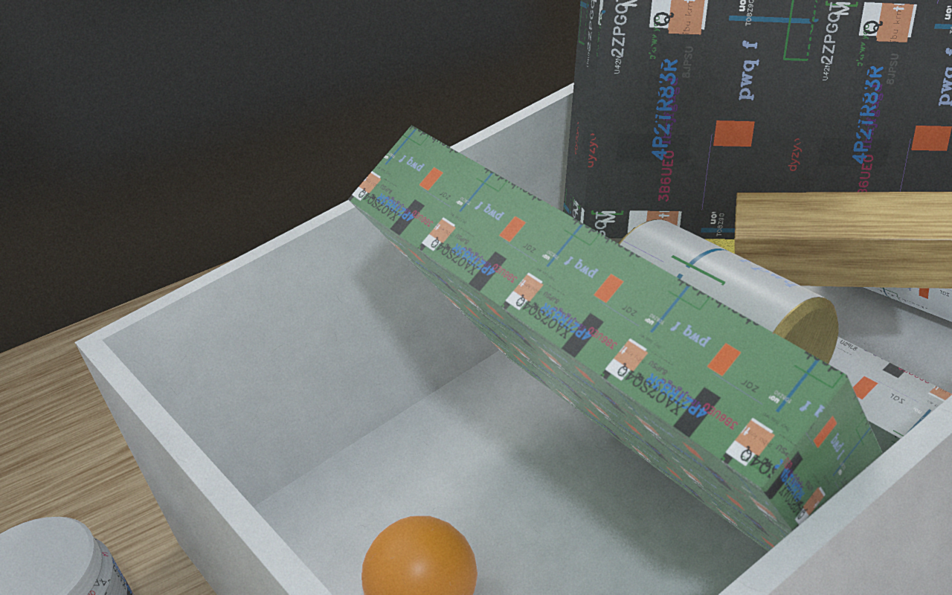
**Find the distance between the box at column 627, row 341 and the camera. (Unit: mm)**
439 mm

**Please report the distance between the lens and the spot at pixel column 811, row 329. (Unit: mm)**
546 mm

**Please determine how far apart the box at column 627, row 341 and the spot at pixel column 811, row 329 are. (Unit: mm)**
154 mm

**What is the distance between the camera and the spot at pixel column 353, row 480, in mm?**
718 mm

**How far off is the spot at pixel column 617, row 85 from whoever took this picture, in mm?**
658 mm

